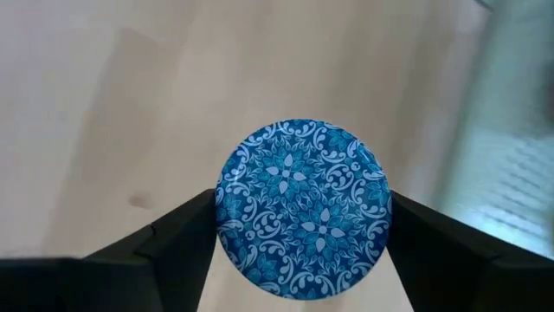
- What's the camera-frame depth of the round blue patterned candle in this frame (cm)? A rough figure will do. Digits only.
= 9
